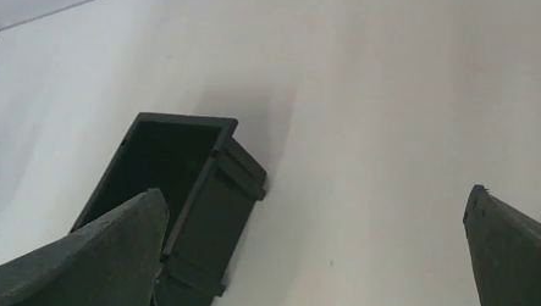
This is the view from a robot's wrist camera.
1. Pixel x=385, y=265 to the bin located at x=220, y=202, how far? Roughly is fine.
137 mm
2. Pixel x=451, y=250 to the counter located at x=409, y=31, how far? Roughly is fine.
215 mm
3. Pixel x=414, y=110 to pixel x=509, y=154, how far? Roughly is fine.
89 mm
4. Pixel x=290, y=187 to pixel x=252, y=177, how far? Roughly is fine.
33 mm
5. Check: the counter located at x=409, y=31 nearer than 600 mm to camera? Return a boolean.
true
